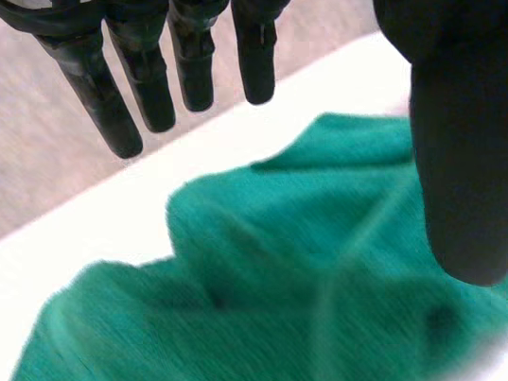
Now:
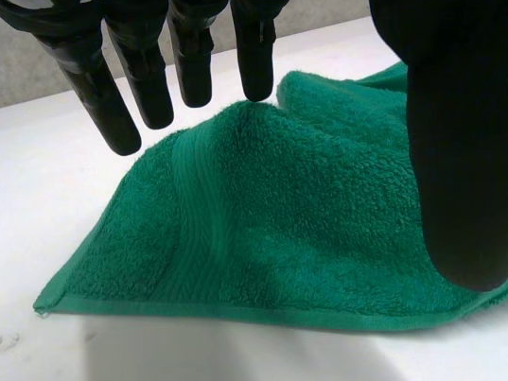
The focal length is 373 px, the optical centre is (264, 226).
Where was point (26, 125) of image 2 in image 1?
out of view
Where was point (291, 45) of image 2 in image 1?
[221, 126]
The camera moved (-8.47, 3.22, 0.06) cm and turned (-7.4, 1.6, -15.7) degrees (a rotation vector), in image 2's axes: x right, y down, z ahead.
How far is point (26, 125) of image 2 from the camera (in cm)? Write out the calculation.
Same point in image 1: out of view, so can't triangulate
Depth ≈ 50.8 cm
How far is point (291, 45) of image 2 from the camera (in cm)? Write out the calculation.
Same point in image 1: (221, 126)
Lens distortion: small
Without the rotation = (221, 126) rotated by (7.4, -1.6, 15.7) degrees = (245, 63)
Parallax in x = 245 - 291 = -46 px
Pixels from centre = 245 - 264 = -19 px
Depth = (focal length × move right - pixels from centre × move ahead) / parallax = (373 × (-8.47) - (-19) × 0.06) / (-46) = (-3159.31 - (-1.14)) / (-46) = -3158.17 / (-46) = 68.7 cm
